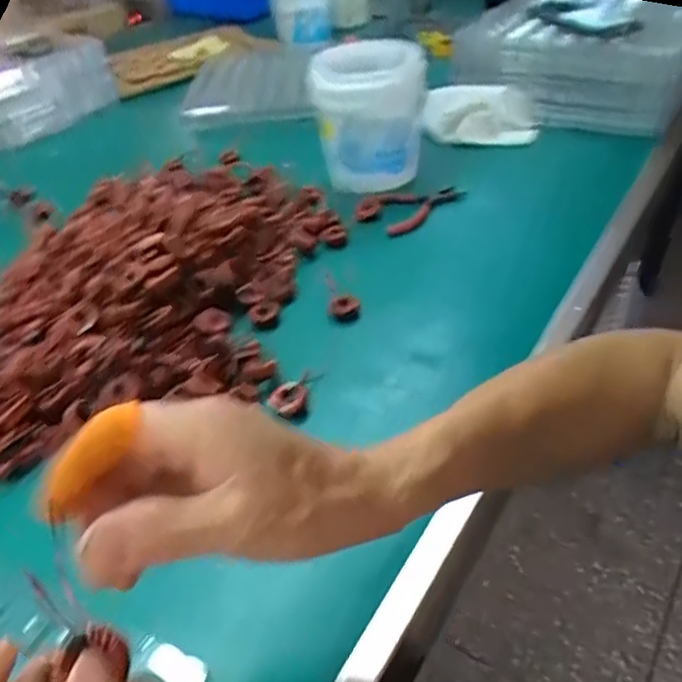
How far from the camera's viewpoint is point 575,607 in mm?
1062

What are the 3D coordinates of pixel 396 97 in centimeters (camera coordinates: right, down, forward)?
(6.1, -26.7, 67.9)

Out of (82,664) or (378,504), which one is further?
(378,504)

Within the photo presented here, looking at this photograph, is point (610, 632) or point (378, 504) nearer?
point (378, 504)

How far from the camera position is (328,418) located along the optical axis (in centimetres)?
46.7

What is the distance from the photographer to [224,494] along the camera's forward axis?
233 millimetres

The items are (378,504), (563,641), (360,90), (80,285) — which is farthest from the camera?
(563,641)

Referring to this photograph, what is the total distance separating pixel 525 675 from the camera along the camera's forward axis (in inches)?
38.68

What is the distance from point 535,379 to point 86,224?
485 millimetres

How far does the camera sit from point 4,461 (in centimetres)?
43.5

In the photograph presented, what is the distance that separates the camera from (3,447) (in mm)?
440

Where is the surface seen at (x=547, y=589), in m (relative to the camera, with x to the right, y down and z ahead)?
(0.358, 0.433, 1.076)

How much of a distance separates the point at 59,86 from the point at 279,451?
38.49 inches

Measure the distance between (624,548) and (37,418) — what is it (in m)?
1.06

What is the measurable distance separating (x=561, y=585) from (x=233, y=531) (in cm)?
101.8

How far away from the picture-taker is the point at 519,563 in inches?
43.61

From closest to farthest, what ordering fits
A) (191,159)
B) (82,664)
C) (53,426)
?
(82,664) < (53,426) < (191,159)

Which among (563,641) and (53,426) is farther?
(563,641)

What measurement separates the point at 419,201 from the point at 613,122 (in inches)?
11.20

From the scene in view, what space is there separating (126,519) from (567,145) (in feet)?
2.60

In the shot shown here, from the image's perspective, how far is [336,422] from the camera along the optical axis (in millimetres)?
465

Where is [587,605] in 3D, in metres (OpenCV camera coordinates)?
(0.424, 0.455, 1.065)

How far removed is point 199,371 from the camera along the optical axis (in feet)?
1.53
